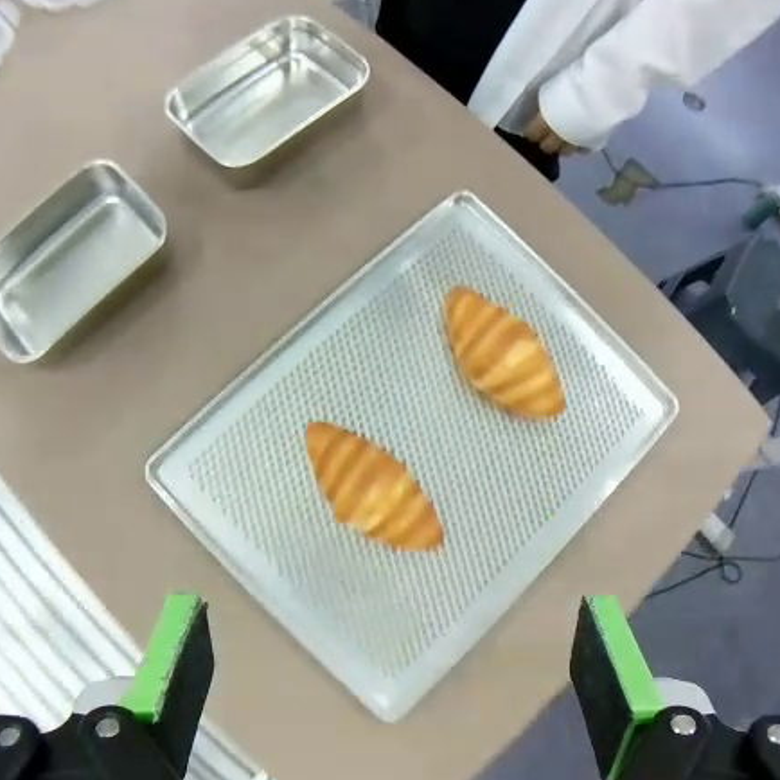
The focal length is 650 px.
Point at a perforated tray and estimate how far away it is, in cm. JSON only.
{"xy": [387, 619], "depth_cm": 54.1}
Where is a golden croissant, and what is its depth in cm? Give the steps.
Location: (376, 496)
Edge pixels: (309, 457), (441, 526)
Size in the image = sqrt((441 - 309)^2 + (526 - 457)^2) = 149 px
Physical size: about 12.3 cm
Distance from the camera = focal length * physical size / size in the image = 650 * 12.3 / 149 = 53.7 cm
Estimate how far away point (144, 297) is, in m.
0.569
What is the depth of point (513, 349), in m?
0.545
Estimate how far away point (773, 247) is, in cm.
120.7
